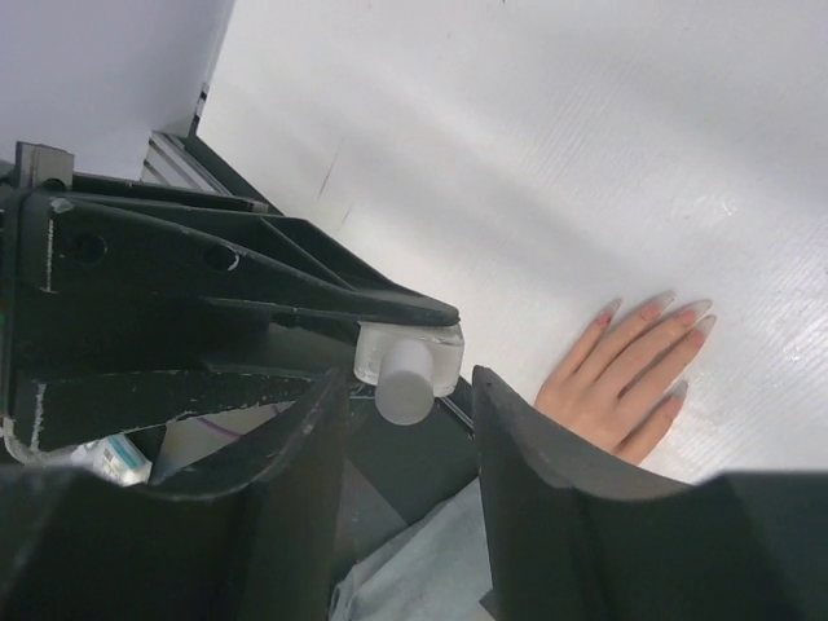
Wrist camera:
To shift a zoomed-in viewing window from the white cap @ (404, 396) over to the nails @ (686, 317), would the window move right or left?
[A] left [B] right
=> [B] right
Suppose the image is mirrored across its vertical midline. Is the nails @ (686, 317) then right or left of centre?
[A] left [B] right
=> [A] left
